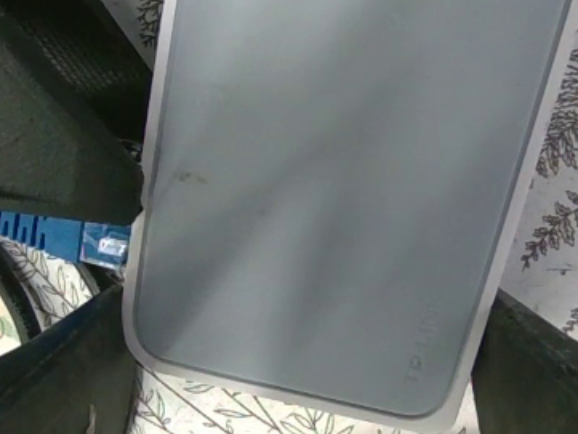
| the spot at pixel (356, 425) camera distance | 16.5cm |
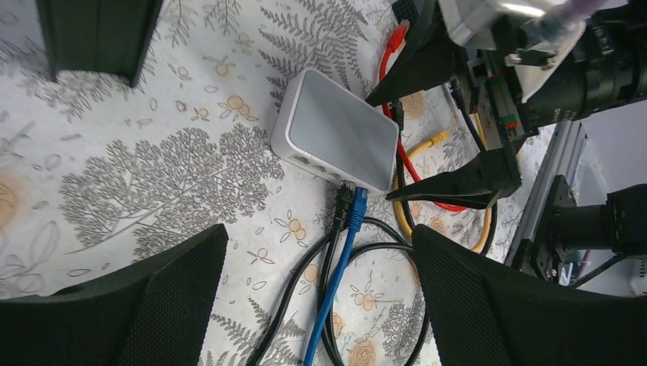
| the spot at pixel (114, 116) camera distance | 18.2cm |
